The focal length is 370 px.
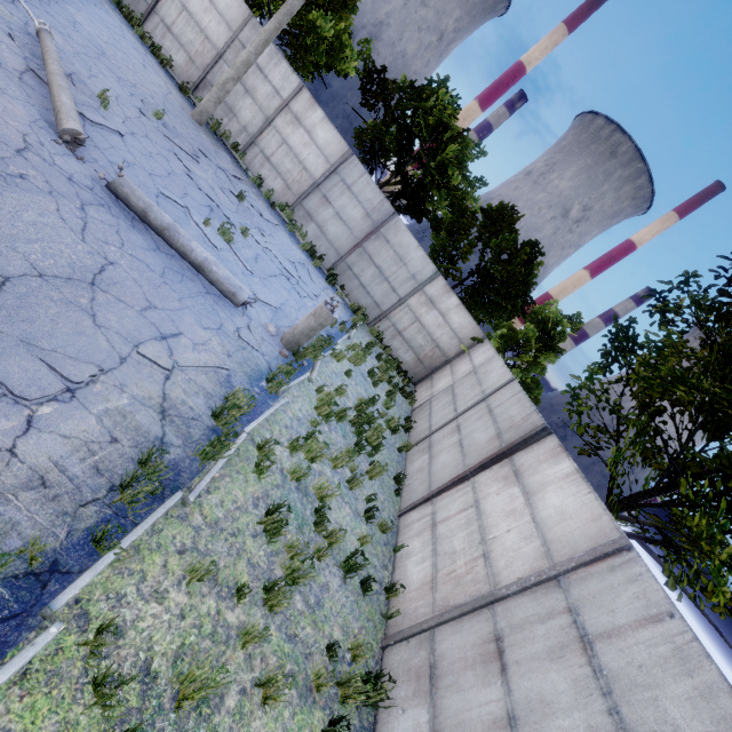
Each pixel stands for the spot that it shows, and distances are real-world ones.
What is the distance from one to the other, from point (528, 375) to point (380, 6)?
8325 centimetres

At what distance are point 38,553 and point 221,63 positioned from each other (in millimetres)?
17437

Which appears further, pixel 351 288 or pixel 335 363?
pixel 351 288

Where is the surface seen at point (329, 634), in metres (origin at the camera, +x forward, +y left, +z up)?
(4.83, 0.48, -3.54)

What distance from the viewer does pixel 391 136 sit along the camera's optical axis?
2259 cm

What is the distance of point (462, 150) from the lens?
19.0 m

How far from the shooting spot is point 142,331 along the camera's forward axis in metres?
5.27

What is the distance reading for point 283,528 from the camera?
524cm

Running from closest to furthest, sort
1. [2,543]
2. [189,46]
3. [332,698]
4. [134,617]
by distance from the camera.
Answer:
[2,543] < [134,617] < [332,698] < [189,46]

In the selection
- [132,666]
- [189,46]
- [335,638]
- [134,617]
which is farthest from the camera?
[189,46]

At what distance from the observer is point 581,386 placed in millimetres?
9367

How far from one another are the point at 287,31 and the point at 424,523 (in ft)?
65.7

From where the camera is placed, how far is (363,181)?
14609 mm

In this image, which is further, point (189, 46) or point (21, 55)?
point (189, 46)

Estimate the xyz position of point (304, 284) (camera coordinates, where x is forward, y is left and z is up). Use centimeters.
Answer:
(1228, 205, 274)

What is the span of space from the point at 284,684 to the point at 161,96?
1548 centimetres

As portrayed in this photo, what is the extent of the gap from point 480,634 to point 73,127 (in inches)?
393

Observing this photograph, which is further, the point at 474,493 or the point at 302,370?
the point at 302,370

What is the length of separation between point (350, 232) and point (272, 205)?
324cm

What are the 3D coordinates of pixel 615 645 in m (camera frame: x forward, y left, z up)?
(3.61, -2.46, -2.76)

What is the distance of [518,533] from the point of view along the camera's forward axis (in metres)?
5.56

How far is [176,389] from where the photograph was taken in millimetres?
5152

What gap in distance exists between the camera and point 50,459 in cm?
343
